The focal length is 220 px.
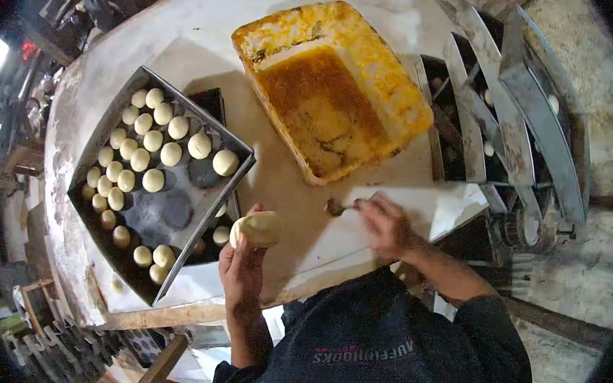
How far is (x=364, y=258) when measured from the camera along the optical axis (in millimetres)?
531

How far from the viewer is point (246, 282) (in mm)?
310

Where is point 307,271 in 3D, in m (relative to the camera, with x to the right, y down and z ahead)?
(0.003, 0.195, 0.520)

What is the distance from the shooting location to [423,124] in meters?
0.396

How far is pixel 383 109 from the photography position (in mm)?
496

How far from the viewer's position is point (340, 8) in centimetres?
38.0

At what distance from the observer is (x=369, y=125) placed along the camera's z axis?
0.538 m

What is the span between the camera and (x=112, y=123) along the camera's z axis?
0.395m

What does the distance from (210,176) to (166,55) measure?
506 mm

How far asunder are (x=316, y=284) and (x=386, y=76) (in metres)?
0.516

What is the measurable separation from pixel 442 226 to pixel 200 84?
0.784 meters

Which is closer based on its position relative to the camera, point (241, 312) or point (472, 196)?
point (241, 312)

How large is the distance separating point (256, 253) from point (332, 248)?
23.8cm

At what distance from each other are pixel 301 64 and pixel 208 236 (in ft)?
1.620

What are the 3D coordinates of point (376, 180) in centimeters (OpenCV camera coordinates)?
(17.7, -2.8, 54.5)

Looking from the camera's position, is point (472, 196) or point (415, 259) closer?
point (415, 259)

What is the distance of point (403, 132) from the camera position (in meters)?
0.464

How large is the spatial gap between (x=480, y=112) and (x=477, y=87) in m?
0.111

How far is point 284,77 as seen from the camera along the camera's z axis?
522 millimetres

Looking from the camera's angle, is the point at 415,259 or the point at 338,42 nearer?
the point at 415,259

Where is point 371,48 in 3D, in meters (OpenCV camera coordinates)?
(0.147, -0.323, 0.411)

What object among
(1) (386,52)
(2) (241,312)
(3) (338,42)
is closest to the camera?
(2) (241,312)

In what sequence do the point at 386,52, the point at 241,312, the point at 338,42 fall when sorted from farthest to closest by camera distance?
the point at 338,42
the point at 386,52
the point at 241,312
